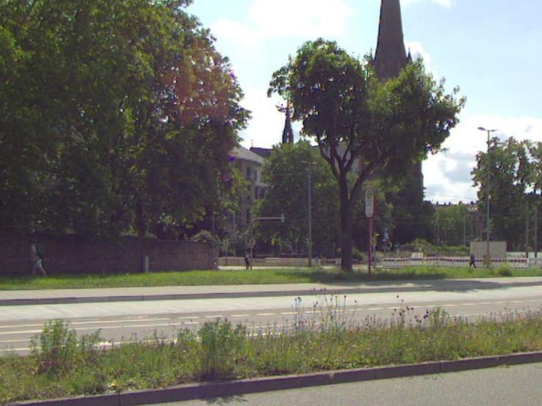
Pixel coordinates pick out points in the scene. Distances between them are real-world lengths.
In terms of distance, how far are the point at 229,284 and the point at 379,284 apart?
588 cm

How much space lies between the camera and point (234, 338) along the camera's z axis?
27.5 ft

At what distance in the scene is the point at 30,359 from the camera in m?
6.98

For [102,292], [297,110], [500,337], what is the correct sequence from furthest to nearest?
[297,110], [102,292], [500,337]

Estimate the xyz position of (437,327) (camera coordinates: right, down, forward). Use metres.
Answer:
(2.22, 1.60, 9.70)

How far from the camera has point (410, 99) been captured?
111ft

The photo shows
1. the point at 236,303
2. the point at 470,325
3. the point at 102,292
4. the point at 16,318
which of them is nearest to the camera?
the point at 470,325

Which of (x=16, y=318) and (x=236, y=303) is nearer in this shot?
(x=16, y=318)

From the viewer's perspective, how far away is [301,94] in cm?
3506

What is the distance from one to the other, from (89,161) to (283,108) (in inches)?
433

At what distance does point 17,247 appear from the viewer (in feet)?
123

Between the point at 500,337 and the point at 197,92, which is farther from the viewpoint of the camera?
the point at 197,92

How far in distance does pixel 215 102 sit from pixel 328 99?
543 inches

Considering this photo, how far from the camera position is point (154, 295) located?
20.5 meters

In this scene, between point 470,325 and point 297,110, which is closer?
point 470,325

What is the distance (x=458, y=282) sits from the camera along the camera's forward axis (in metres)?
27.7

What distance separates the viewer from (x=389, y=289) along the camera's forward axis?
24105 mm

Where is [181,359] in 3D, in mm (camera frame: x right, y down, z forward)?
(-951, 1586, 7442)

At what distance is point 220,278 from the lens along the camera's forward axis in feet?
82.9

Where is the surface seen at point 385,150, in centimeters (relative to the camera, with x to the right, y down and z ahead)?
(551, -244, 3565)

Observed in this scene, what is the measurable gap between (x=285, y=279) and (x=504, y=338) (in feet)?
53.7

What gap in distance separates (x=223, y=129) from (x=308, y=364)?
3973 centimetres

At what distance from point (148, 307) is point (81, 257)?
26207 mm
